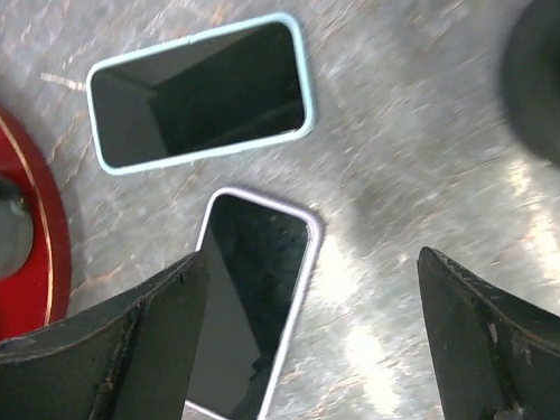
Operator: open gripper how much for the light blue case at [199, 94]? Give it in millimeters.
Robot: about 78 mm
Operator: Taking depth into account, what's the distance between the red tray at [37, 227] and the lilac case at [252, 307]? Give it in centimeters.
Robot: about 17 cm
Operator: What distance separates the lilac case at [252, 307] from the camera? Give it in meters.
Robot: about 0.28 m
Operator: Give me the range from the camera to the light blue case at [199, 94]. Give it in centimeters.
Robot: about 28 cm
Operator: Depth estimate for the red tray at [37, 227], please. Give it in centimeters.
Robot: about 32 cm
